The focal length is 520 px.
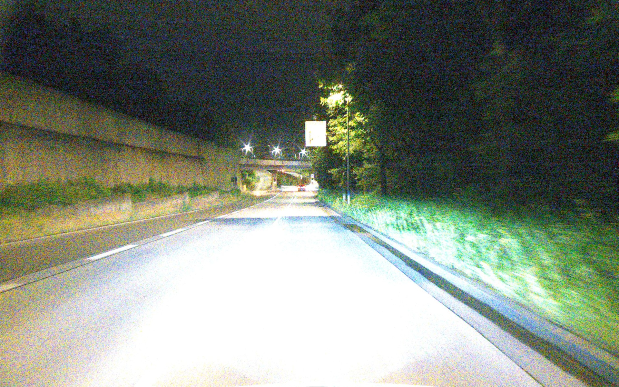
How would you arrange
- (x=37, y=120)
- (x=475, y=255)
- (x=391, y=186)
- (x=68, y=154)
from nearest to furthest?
(x=475, y=255) < (x=37, y=120) < (x=68, y=154) < (x=391, y=186)

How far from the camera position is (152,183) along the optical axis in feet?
123

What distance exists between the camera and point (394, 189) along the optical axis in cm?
3166

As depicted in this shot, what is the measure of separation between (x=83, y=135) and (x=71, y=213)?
8255 millimetres

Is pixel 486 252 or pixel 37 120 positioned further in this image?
pixel 37 120

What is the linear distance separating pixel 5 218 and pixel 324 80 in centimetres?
2029

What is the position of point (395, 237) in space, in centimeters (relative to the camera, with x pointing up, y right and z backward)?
(-130, 233, -1498)

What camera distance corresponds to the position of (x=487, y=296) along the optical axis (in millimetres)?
7183

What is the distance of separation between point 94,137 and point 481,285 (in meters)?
27.4

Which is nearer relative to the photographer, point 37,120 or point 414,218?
point 414,218

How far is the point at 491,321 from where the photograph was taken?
621 cm

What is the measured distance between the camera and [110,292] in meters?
7.72

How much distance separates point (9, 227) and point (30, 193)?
4.66m

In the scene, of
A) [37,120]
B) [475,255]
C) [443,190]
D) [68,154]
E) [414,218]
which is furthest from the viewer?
[68,154]

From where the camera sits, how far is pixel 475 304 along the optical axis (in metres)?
7.09

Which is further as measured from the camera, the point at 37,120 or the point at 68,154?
the point at 68,154

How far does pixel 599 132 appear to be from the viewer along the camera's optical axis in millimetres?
9133

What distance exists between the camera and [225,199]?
58652mm

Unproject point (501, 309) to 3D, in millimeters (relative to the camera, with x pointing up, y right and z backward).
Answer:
(-1450, 2381, -6642)

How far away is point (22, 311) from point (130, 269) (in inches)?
142

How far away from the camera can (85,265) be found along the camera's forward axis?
10569 mm

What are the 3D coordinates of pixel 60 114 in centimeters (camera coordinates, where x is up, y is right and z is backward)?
(355, -1258, -2579)

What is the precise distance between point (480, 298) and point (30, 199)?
56.2ft
